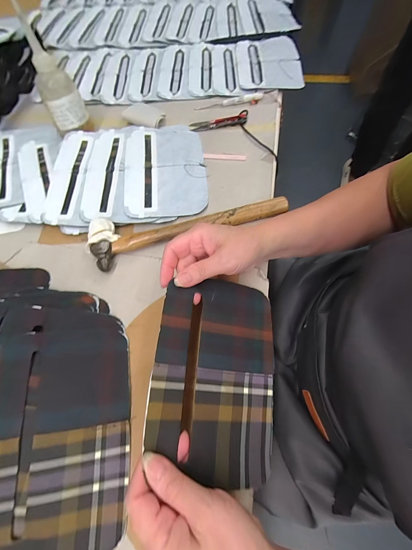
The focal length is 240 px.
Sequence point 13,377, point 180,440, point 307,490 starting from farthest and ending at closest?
1. point 307,490
2. point 13,377
3. point 180,440

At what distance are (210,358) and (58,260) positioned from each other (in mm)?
264

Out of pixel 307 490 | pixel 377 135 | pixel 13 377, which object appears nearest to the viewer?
pixel 13 377

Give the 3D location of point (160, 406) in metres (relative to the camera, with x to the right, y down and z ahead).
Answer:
(-0.041, 0.119, 0.219)

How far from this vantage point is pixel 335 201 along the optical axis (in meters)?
0.305

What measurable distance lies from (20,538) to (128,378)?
147 mm

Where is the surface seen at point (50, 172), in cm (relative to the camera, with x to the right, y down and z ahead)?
(-26.5, -17.5, 41.3)

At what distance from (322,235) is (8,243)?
17.88 inches

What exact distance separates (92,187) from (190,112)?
0.813 ft

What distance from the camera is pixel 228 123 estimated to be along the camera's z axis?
44.3 cm

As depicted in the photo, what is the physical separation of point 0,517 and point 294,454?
347 millimetres

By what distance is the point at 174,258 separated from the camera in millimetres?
273

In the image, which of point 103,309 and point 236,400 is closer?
point 236,400

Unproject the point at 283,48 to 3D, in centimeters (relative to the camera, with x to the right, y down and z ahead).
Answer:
(16.7, -49.0, 52.6)

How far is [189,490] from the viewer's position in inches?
7.32

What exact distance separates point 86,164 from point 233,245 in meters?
0.315

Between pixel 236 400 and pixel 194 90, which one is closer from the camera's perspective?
pixel 236 400

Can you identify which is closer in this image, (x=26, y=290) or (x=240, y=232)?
(x=240, y=232)

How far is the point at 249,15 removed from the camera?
0.600 meters

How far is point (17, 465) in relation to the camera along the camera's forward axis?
22.1cm

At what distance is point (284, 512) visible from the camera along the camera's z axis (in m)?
0.369

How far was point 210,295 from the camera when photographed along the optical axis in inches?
10.89

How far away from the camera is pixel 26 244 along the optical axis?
1.208ft
